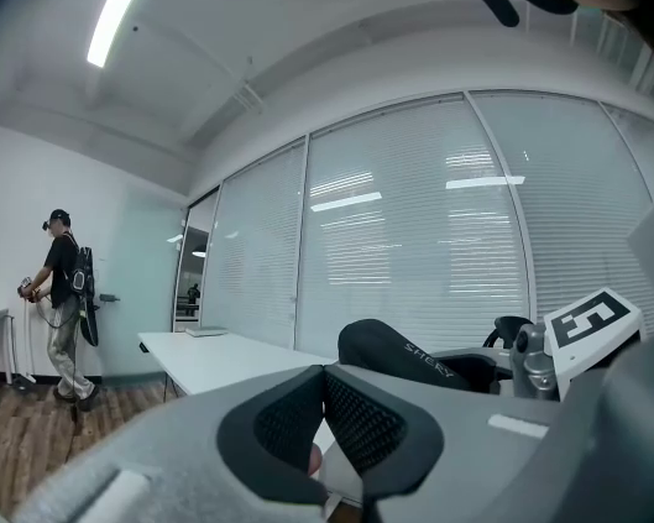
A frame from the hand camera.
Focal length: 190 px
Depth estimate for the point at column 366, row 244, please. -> 0.93 m
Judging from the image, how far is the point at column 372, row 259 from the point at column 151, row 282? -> 2.67 m
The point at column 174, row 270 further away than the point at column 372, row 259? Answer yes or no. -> Yes
